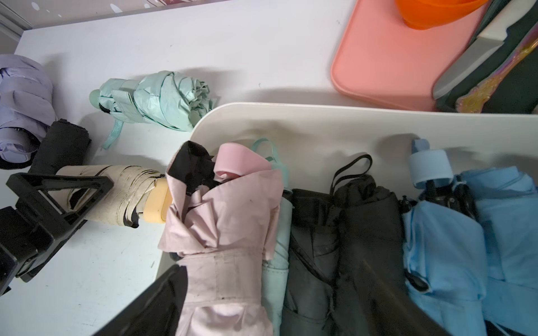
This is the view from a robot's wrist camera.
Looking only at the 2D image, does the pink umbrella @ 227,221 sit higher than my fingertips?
Yes.
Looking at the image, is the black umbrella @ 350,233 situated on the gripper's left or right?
Right.
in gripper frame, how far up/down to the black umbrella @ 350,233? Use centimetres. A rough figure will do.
4 centimetres down.
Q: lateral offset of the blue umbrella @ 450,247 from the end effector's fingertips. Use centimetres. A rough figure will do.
14 centimetres to the right.
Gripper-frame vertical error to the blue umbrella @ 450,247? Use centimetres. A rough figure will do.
3 centimetres down.
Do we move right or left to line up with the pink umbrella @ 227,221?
Left.
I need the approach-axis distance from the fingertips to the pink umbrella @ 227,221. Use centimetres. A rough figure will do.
Approximately 4 centimetres.
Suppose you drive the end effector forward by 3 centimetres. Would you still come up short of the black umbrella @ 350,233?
Yes.
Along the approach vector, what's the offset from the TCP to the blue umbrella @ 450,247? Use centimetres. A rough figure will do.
Approximately 4 centimetres.
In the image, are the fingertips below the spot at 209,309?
No.
